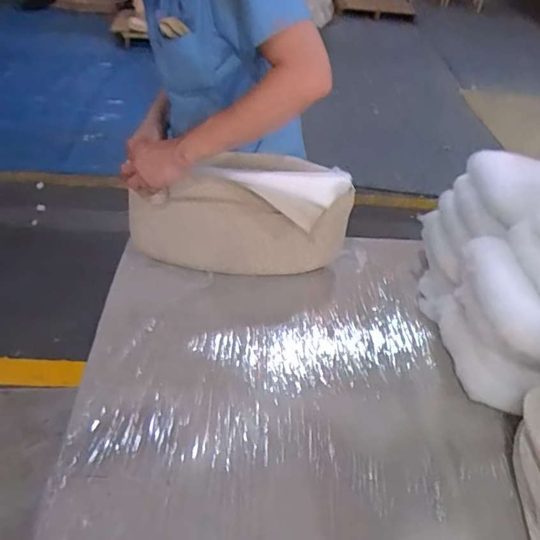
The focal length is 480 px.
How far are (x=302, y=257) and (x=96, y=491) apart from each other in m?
0.58

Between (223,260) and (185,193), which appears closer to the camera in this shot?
(185,193)

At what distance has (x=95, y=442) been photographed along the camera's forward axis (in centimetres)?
72.2

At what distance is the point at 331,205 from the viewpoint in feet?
3.13

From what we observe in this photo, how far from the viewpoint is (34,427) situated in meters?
1.61

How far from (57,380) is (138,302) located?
103.2 centimetres

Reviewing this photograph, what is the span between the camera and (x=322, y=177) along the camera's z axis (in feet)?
3.18

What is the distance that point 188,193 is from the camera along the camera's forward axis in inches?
36.90

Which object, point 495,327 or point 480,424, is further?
point 480,424

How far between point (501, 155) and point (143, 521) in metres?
0.84

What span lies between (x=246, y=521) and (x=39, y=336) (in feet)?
5.67

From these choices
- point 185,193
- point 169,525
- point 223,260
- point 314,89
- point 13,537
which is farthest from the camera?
point 13,537

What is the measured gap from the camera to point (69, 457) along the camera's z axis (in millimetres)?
692

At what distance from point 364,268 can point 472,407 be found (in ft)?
1.24

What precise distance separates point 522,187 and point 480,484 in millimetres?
498

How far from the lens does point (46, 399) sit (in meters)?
1.69

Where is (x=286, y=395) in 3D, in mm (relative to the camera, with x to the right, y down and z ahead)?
(31, 230, 880)

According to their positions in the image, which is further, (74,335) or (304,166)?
(74,335)

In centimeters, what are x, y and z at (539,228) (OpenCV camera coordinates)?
(40.4, -6.3, 72.2)

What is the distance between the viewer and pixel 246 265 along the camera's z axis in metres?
1.04

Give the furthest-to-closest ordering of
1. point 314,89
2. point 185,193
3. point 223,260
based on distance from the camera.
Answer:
point 223,260, point 185,193, point 314,89

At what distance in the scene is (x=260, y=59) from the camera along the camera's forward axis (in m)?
0.77

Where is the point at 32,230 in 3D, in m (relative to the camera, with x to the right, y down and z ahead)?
(-1.265, -0.213, 2.563)
